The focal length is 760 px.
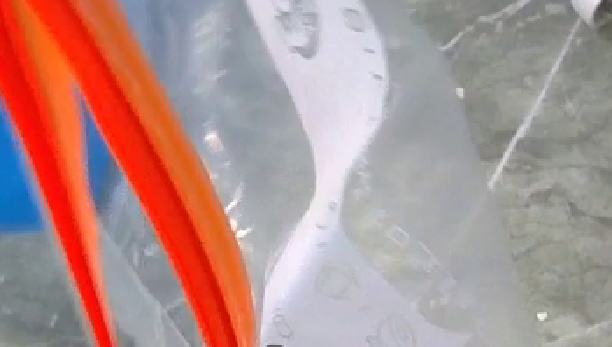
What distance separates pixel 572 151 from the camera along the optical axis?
33.7 centimetres

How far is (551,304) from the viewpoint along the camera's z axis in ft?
1.069

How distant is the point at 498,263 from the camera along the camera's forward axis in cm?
33.6

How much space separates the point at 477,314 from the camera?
0.334 meters

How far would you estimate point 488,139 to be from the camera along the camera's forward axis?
0.352 meters

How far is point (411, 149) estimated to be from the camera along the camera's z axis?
1.168 feet

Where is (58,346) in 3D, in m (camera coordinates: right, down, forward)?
(-0.140, 0.097, 0.416)

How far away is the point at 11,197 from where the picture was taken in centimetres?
33.9

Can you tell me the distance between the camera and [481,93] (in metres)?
0.357

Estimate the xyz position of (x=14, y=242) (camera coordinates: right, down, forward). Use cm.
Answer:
(-17.2, 4.1, 44.2)

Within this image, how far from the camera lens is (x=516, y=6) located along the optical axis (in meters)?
0.360
